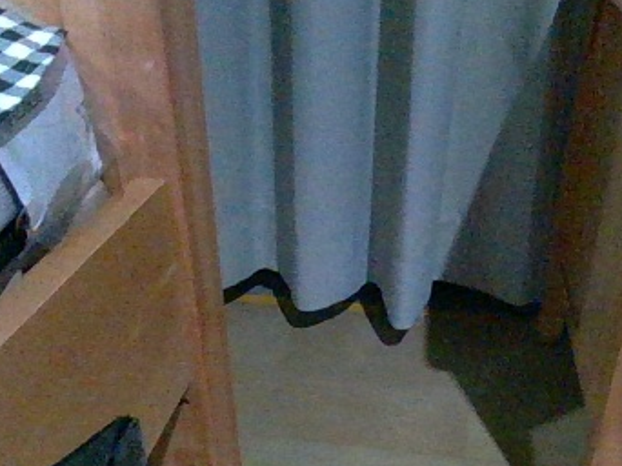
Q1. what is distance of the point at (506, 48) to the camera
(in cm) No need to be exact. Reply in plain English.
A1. It's about 82 cm away.

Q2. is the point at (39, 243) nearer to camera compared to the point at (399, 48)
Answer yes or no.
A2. yes

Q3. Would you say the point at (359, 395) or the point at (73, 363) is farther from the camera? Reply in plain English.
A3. The point at (359, 395), it's more distant.

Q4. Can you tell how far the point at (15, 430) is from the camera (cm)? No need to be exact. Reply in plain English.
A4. Around 31 cm.

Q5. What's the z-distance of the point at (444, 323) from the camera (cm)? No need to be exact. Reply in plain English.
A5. Roughly 98 cm.

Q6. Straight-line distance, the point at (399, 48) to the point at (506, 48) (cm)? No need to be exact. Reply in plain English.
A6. Estimated: 12 cm.

